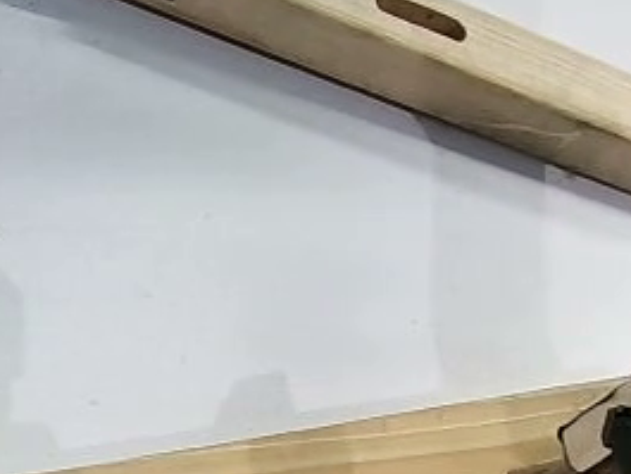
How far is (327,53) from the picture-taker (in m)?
0.250

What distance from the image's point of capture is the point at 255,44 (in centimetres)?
24.9

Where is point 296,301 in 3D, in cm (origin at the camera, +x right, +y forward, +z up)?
(-0.5, 20.7, -1.8)

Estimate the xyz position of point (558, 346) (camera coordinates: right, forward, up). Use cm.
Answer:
(7.5, 23.3, -3.5)

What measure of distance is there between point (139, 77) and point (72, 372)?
98 millimetres

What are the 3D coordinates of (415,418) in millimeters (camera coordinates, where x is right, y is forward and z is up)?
(24, 167, -42)

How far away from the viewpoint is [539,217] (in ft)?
0.852

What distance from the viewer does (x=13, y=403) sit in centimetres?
16.1

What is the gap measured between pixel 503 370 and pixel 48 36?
0.548ft

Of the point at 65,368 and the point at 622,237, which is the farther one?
the point at 622,237

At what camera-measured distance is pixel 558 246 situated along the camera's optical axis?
25.6 cm

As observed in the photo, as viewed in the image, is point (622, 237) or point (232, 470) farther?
point (622, 237)

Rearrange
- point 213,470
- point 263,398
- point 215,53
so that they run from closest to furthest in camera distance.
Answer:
1. point 213,470
2. point 263,398
3. point 215,53

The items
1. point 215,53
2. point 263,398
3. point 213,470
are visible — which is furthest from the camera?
point 215,53

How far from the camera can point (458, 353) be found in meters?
0.218

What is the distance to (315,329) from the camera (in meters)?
0.204

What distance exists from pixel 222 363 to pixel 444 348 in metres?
0.069

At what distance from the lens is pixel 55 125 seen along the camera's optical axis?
208mm

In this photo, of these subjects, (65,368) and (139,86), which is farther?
(139,86)

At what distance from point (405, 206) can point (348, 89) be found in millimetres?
46

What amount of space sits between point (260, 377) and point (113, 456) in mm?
45

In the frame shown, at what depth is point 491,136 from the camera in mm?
267

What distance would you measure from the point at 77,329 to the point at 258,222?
2.52 inches
